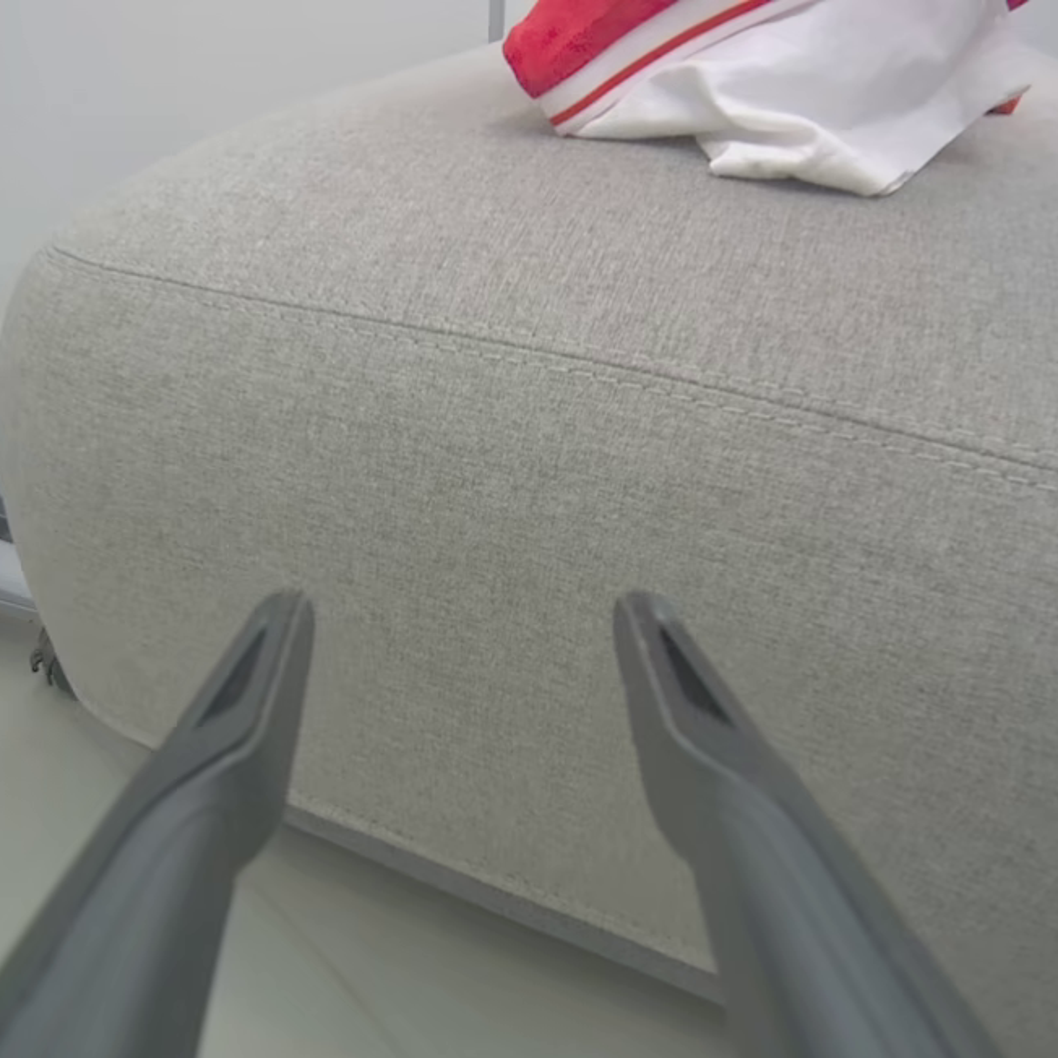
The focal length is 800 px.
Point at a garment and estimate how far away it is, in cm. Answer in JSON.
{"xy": [823, 91], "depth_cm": 25.5}
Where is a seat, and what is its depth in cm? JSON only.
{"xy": [1040, 448], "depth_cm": 18.9}
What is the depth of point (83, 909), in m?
0.064
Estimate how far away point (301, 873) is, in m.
0.450
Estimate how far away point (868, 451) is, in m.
0.196
